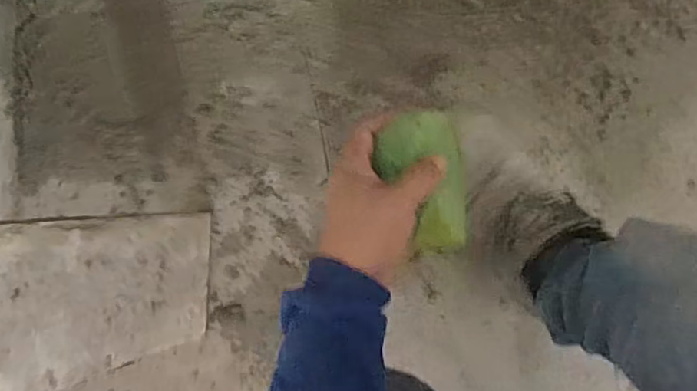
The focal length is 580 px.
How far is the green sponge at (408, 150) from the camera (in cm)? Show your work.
Edges: (407, 112), (435, 252)
Actual size ≈ 10.5 cm
Size in the image = √((435 − 407)² + (252 − 112)²) = 143 px
Distance from the camera = focal length × actual size ÷ size in the image = 580 × 10.5 ÷ 143 = 42.6 cm
